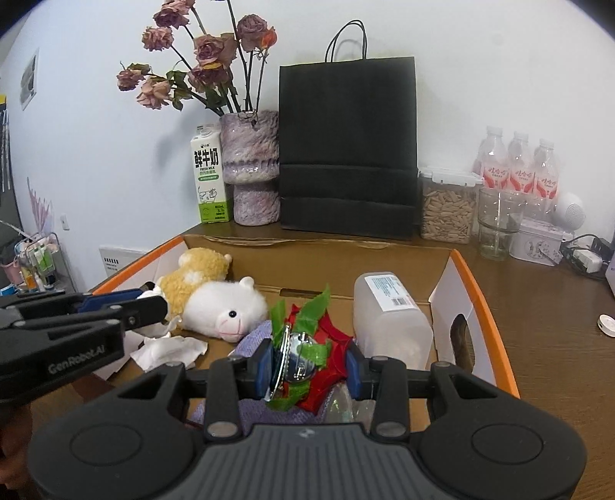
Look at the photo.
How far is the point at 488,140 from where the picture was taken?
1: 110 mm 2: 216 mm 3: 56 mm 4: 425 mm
4: 425 mm
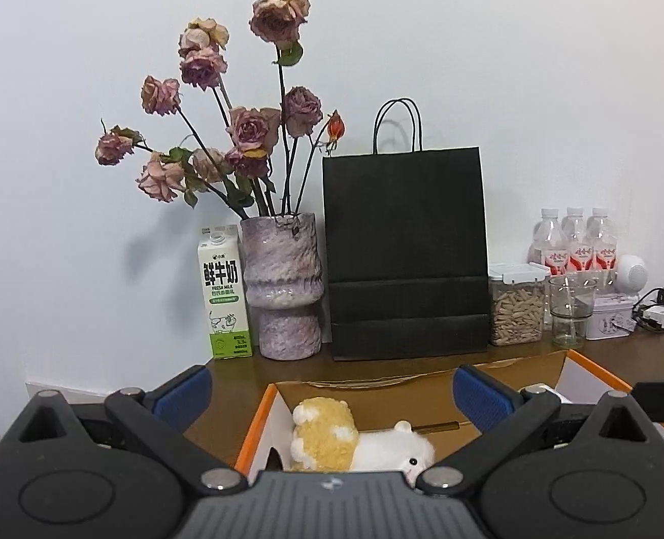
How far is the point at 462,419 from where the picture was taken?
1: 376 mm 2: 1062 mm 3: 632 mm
1: 376 mm
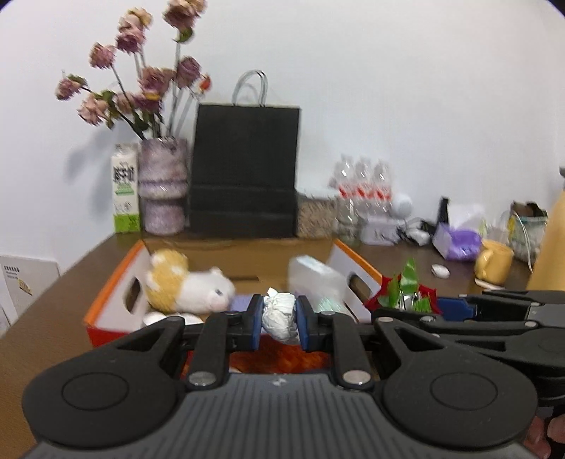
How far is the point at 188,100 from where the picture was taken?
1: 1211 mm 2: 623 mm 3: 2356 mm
2: 623 mm
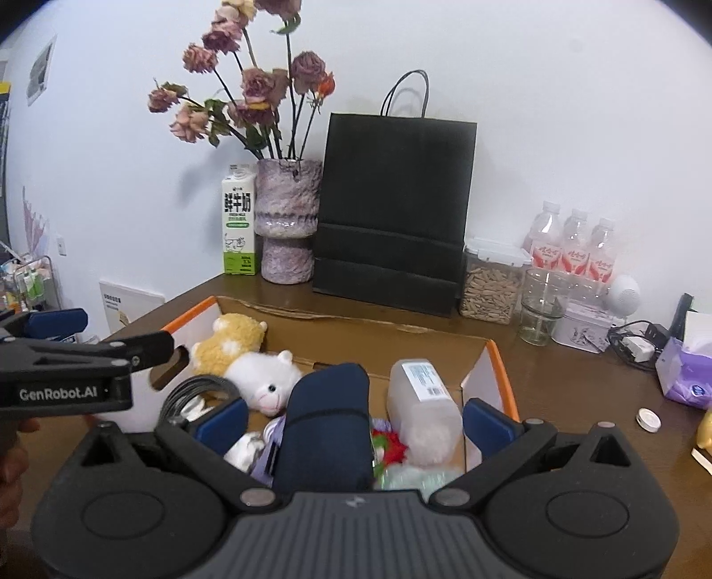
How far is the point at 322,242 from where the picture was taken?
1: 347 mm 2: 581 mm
2: 581 mm
